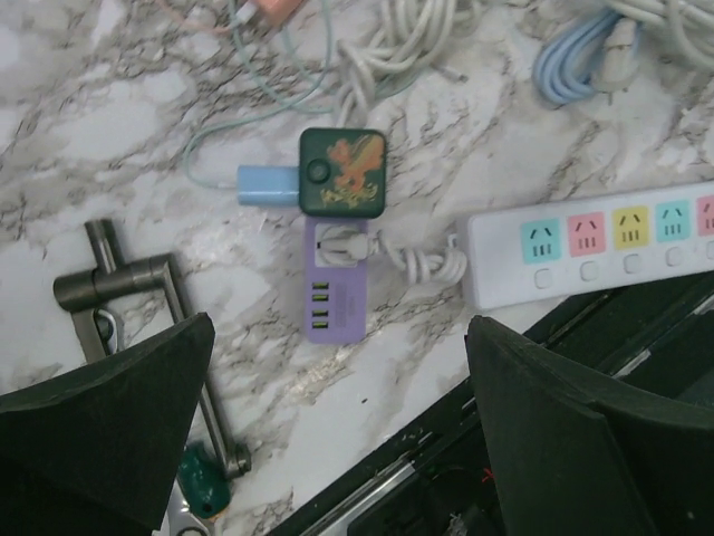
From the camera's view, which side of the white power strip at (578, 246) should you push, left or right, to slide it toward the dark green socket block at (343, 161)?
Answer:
Right.
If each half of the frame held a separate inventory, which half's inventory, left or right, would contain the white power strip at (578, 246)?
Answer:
Right.
